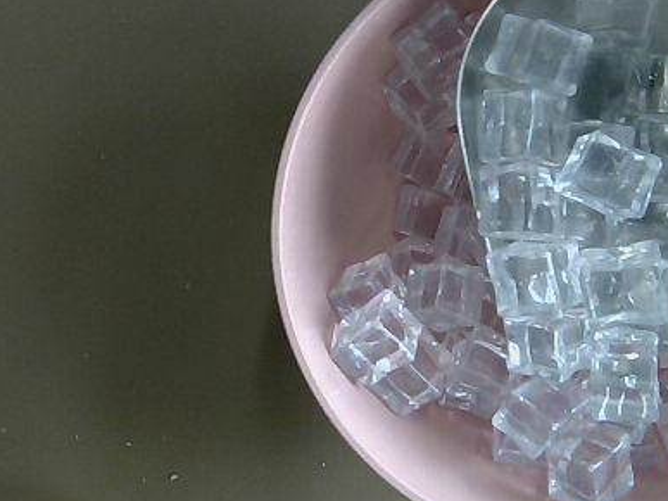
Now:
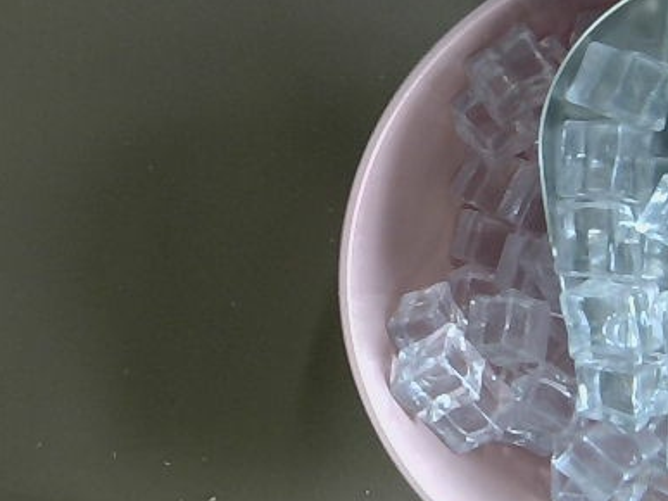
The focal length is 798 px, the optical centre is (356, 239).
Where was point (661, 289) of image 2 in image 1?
[581, 247]
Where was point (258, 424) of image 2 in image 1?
[215, 402]
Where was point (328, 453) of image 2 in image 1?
[285, 428]
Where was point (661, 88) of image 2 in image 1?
[572, 55]
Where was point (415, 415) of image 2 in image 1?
[356, 380]
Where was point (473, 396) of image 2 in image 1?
[410, 358]
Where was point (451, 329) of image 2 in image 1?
[387, 295]
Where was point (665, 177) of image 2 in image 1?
[579, 139]
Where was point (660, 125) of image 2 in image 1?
[572, 90]
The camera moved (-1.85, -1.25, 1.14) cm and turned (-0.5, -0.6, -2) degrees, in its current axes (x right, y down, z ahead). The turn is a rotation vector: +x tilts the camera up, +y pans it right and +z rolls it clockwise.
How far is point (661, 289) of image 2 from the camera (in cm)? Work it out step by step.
Match in image 1: (581, 247)
Lens distortion: small
Without the rotation = (581, 247) rotated by (0.5, 0.6, 2) degrees = (590, 248)
Disparity in x = 590 - 661 = -71 px
Pixels from centre = 590 - 356 = 234 px
Depth = (focal length * move right - pixels from centre * move ahead) / disparity = (798 * (-1.85) - 234 * 1.14) / (-71) = (-1476.3 - 266.76) / (-71) = -1743.06 / (-71) = 24.6 cm
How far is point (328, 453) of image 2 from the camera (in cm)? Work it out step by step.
Match in image 1: (285, 428)
Lens distortion: small
Without the rotation = (285, 428) rotated by (0.5, 0.6, 2) degrees = (287, 418)
Disparity in x = 287 - 328 = -41 px
Pixels from centre = 287 - 356 = -69 px
Depth = (focal length * move right - pixels from centre * move ahead) / disparity = (798 * (-1.85) - (-69) * 1.14) / (-41) = (-1476.3 - (-78.66)) / (-41) = -1397.64 / (-41) = 34.1 cm
